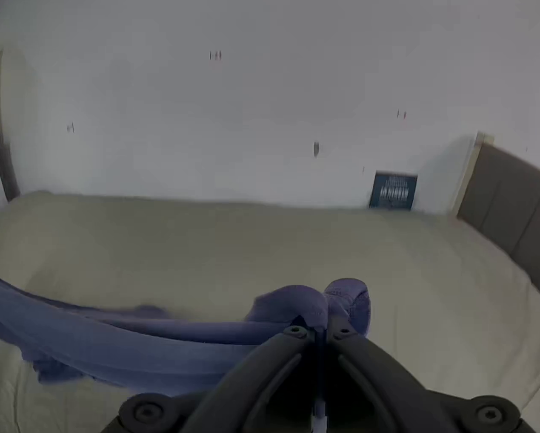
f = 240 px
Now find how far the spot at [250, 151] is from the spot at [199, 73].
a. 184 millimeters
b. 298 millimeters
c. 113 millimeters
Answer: b.
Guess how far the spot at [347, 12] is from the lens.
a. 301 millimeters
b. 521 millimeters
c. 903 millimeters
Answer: b.
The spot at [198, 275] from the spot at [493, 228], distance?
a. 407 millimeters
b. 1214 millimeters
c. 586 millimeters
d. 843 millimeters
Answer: d.
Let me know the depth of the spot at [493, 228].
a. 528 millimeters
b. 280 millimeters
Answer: a.
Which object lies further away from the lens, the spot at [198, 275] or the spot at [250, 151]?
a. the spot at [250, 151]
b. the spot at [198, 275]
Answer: a.
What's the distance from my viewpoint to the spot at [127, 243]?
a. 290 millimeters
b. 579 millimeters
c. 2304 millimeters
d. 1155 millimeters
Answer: b.
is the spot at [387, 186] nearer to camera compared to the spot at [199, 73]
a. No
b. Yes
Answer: a.
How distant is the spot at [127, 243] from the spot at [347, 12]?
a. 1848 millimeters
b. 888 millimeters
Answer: b.
